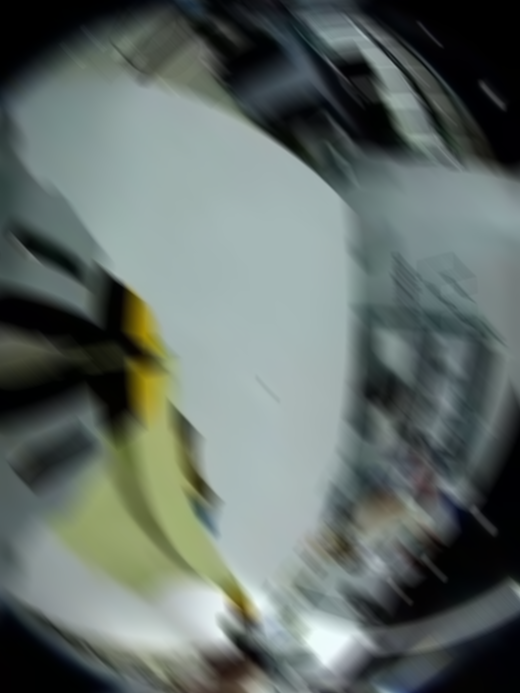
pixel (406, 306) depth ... 198.8 cm
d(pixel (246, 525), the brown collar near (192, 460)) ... 25.9 cm
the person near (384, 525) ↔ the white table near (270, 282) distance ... 155.4 cm
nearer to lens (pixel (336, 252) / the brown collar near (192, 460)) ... the brown collar near (192, 460)
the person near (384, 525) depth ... 97.1 cm
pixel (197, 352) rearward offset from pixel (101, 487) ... 10.6 cm
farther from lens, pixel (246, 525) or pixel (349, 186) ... pixel (349, 186)
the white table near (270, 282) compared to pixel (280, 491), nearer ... the white table near (270, 282)
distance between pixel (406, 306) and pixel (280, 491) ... 225.3 cm
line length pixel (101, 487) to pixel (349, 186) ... 250.3 cm
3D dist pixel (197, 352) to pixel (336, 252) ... 52.9 cm
